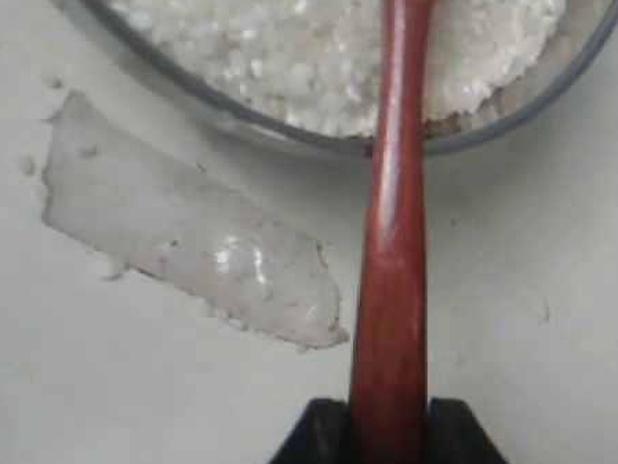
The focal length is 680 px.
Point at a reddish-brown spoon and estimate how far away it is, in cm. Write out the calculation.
Position in the image: (386, 399)
Edge pixels: (363, 263), (425, 265)
Span in the image = sqrt((425 - 363)^2 + (265 - 263)^2) = 62 px
Actual span: about 1.0 cm
Depth = focal length * actual span / span in the image = 680 * 1.0 / 62 = 11.0 cm
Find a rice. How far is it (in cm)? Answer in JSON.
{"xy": [282, 36], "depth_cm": 11.7}
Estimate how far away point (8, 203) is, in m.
0.15
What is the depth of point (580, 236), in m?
0.24
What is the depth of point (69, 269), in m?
0.16
